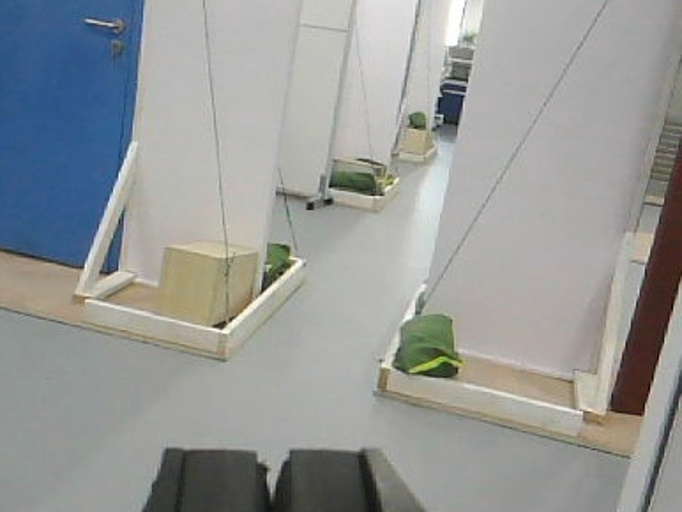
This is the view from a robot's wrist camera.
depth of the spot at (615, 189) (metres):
3.107
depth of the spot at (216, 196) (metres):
3.369
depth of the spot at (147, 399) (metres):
2.504
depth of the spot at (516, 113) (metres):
3.117
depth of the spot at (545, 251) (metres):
3.187
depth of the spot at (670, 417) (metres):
0.507
